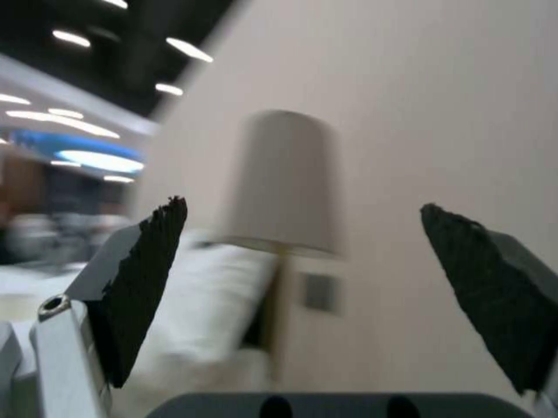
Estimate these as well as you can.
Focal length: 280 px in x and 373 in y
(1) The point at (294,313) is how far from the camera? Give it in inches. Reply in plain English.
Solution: The depth is 41.8 in.
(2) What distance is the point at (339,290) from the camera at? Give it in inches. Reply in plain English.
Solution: Somewhere near 36.0 in.
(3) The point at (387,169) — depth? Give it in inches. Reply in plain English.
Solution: It's roughly 33.3 in from the lens.
